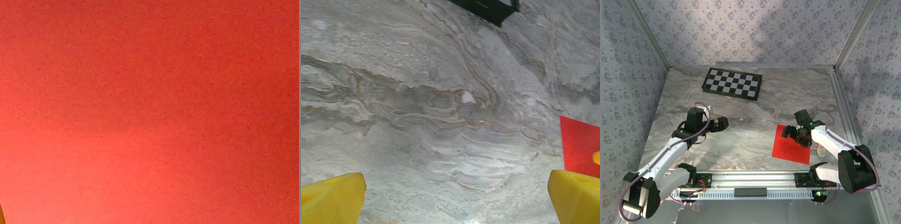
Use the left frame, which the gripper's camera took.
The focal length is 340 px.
In tool terms, how much left/right and up/down until the tool tip points at the sheet near (156, 65) in cm? No need to be exact. Answer in JSON. Use signs: + is left and down. Answer: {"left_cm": 0, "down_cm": -4}
How much does the wrist need to advance for the fingertips to be even with the sheet near (156, 65) in cm? No need to be exact. Answer in JSON. Answer: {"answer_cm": 2}
